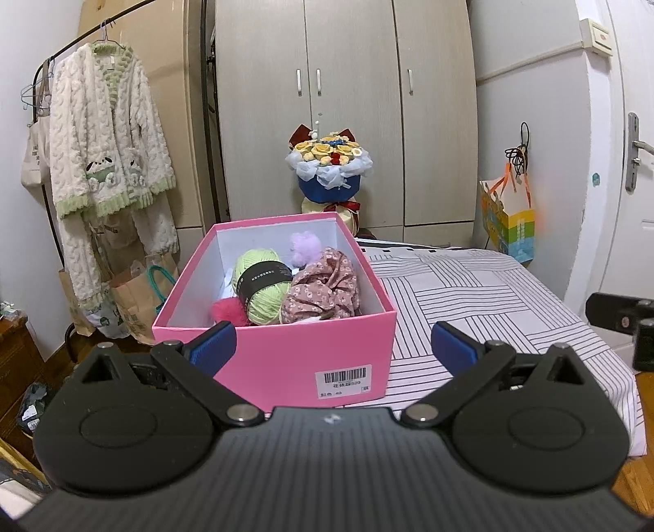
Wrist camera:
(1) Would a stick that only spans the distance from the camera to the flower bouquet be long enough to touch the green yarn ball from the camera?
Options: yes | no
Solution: yes
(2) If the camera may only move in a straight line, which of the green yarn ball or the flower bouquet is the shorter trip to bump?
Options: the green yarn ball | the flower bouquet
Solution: the green yarn ball
